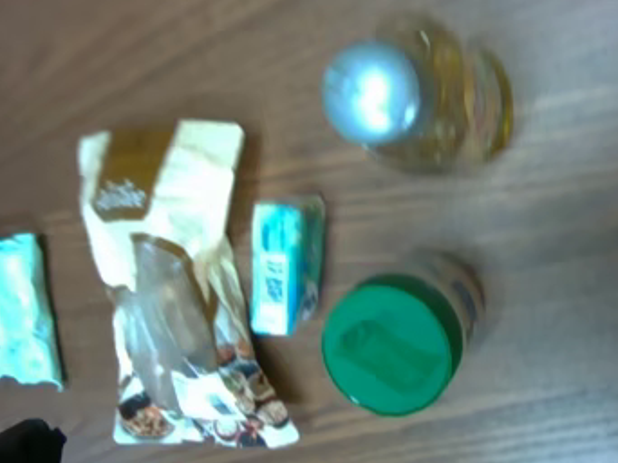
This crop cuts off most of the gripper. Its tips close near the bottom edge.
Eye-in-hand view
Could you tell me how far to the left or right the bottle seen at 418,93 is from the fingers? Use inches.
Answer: 0.5 in to the right
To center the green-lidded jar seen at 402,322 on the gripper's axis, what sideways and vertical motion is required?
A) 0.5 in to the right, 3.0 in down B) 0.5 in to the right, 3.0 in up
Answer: A)
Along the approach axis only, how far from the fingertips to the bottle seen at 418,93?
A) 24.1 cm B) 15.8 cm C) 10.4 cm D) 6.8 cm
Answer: C)
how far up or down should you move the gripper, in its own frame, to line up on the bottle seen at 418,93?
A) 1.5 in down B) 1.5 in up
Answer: B)
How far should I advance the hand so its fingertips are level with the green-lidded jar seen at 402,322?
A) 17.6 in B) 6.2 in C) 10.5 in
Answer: B)
